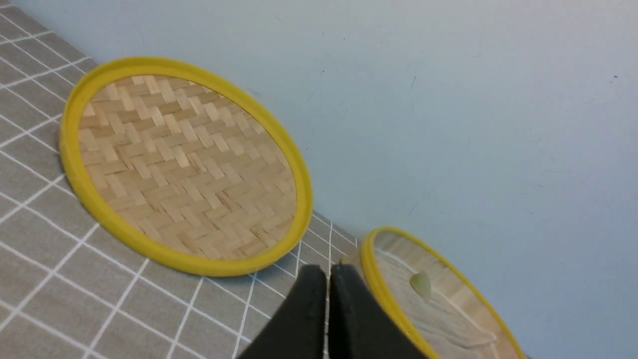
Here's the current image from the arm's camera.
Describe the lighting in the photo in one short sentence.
The scene is evenly lit with soft, fairly dim light.
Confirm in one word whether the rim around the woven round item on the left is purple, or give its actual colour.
Yellow
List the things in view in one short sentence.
There are two yellow-rimmed round items, one with a woven surface and one with a small green object in it, along with a tiled surface, a plain pale wall and dark gripper fingers.
From where this photo was taken, how far away is the point at [189, 170]?
I'd estimate 434 millimeters.
